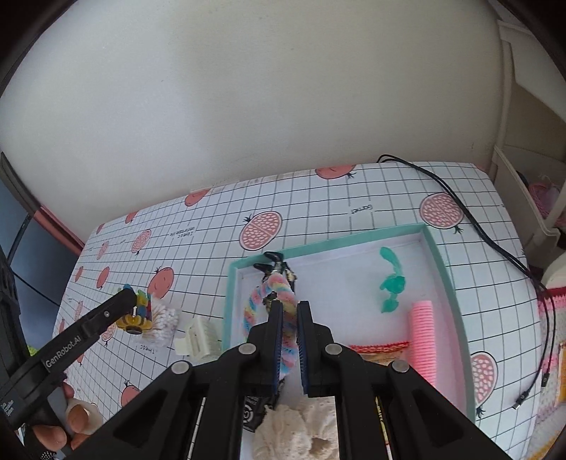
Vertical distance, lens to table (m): 0.223
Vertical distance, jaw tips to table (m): 0.101
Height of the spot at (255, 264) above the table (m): 0.029
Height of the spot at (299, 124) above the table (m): 0.053
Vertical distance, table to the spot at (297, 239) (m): 0.000
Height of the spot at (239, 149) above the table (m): 0.032
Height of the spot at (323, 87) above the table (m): 0.118
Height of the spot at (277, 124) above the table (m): 0.063
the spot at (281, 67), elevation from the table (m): 0.173
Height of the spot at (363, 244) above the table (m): 0.016
